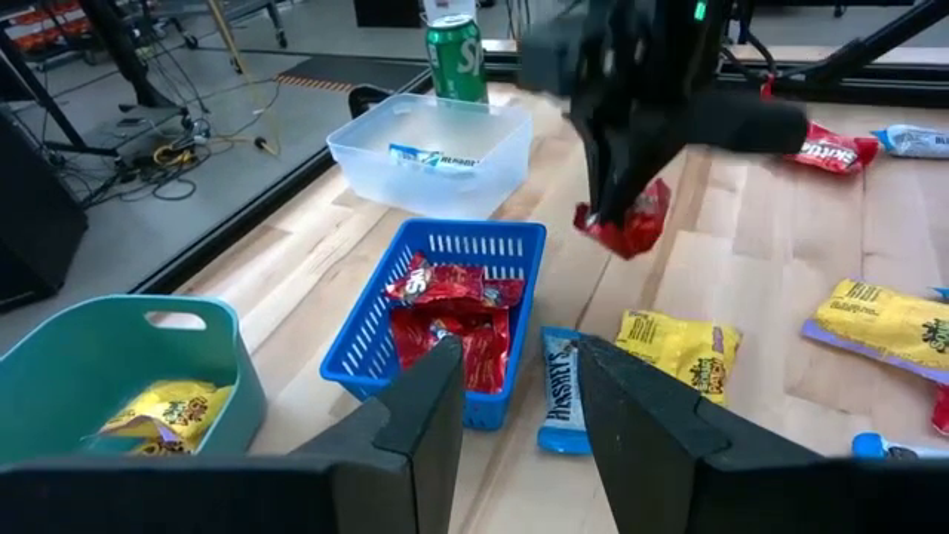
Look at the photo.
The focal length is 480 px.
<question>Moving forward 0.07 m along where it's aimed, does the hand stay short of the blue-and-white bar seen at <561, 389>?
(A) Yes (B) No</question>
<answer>A</answer>
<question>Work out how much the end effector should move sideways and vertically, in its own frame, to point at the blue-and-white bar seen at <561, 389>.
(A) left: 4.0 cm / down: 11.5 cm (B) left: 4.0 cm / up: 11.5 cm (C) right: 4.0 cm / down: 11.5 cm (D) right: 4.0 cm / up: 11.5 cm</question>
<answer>C</answer>
